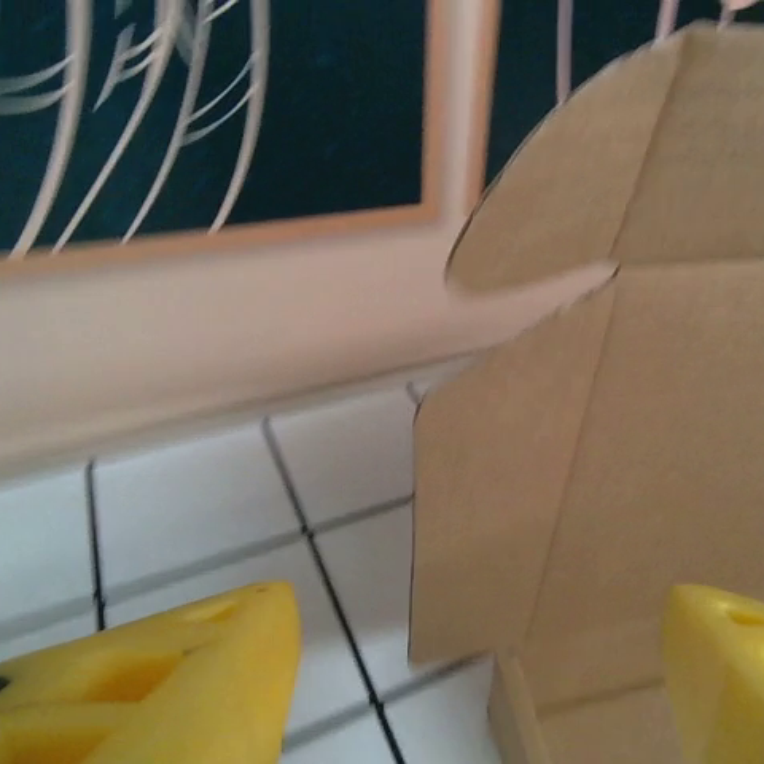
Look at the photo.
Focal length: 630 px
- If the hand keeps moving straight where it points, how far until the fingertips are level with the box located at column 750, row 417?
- The gripper's remaining advance to be level with the box located at column 750, row 417 is 9.3 centimeters.
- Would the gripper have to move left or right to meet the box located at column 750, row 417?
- To center on the box located at column 750, row 417, the arm must translate right.
